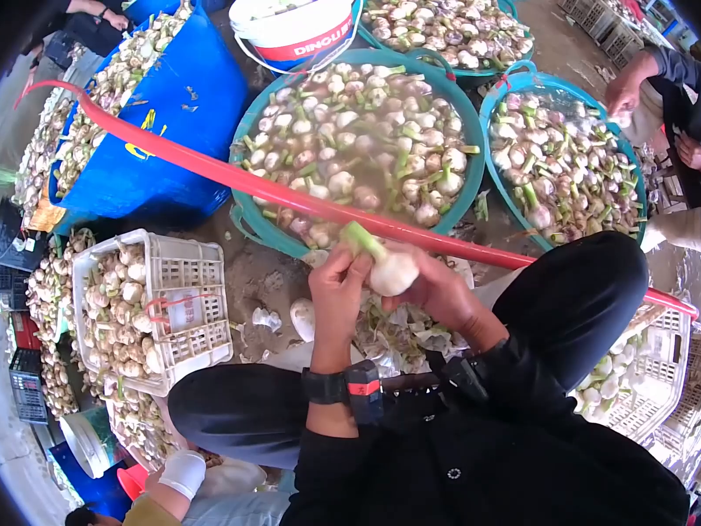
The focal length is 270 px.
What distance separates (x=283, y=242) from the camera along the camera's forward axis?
0.511 meters

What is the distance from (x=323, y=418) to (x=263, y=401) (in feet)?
0.370

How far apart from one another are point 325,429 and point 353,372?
90 mm

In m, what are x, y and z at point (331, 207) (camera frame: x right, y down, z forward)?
(-0.027, -0.077, 0.371)

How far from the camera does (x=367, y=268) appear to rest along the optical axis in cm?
29.8

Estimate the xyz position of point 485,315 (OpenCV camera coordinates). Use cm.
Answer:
(15.2, 5.8, 27.4)

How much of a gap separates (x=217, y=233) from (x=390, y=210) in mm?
515

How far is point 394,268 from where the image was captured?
27.5cm

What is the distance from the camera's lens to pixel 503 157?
0.477 metres

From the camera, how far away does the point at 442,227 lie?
47.4 centimetres

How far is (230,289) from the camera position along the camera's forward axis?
70.0 cm

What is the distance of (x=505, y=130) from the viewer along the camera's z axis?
0.477 metres

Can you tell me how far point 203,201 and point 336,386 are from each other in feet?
2.072

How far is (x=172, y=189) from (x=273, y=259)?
32.7 centimetres

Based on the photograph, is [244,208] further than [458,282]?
Yes

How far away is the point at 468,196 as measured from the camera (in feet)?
1.531

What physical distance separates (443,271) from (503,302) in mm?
134

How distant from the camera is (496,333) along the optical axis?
0.877 ft

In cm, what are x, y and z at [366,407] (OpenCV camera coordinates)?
(1.6, 15.2, 25.7)
